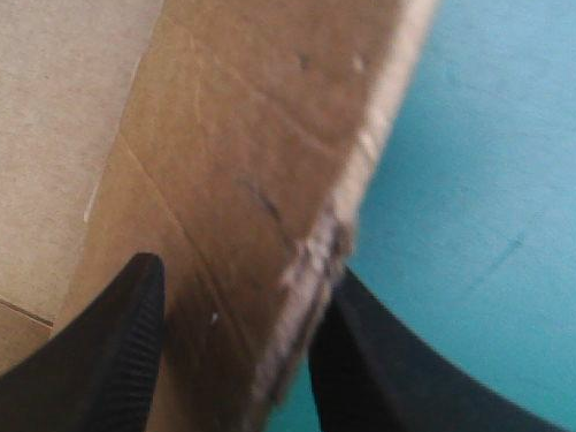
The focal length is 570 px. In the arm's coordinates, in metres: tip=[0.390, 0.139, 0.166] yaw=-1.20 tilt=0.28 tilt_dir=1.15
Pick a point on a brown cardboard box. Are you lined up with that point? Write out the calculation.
Brown cardboard box: pixel (9, 20)
Where the gripper would land: (236, 295)
Error right in the image ~ -0.090 m
Error up in the image ~ 0.060 m
Image right, in the arm's axes = (cos(yaw), sin(yaw)) = (cos(-1.20), sin(-1.20)) = (0.362, -0.932)
Image up, in the arm's axes = (-sin(yaw), cos(yaw)) = (0.932, 0.362)
Move = error right * image right + error up * image up = -0.090 * (0.362, -0.932) + 0.060 * (0.932, 0.362) = (0.023, 0.106) m
Target = tip + move = (0.390, 0.139) + (0.023, 0.106) = (0.413, 0.245) m
Distance to move = sqrt(0.023**2 + 0.106**2) = 0.108 m
Lined up (within 0.02 m)? 0.108 >= 0.02, so no
